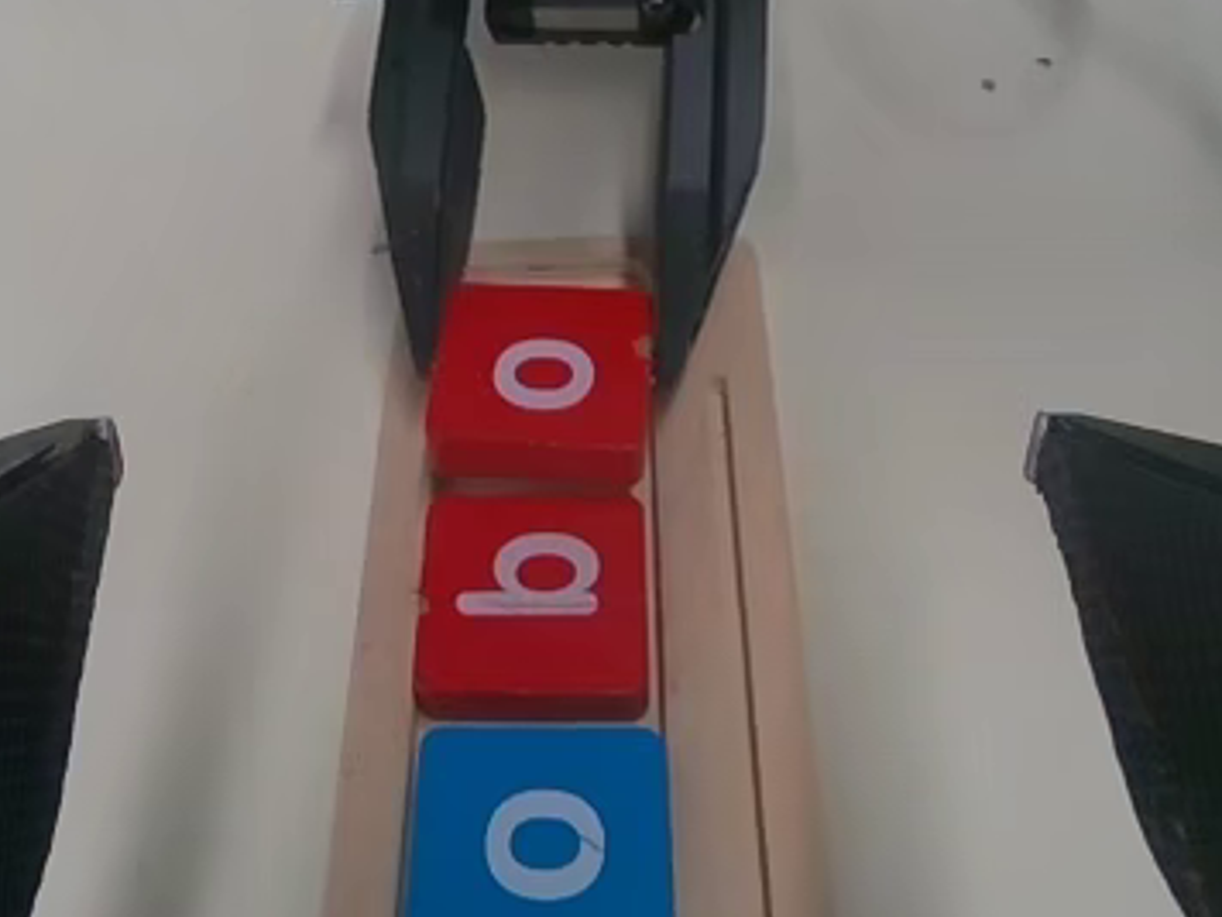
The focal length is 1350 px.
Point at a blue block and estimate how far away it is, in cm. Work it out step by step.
Position in the image: (540, 867)
Endpoints: (410, 867), (671, 867)
Size in pixels = 671 − 410 = 261 px
Physical size ≈ 3.0 cm
Depth = focal length × physical size / size in pixels = 1350 × 3.0 / 261 = 15.5 cm
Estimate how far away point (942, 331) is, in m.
0.219
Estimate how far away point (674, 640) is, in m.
0.183
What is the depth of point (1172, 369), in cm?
21.1
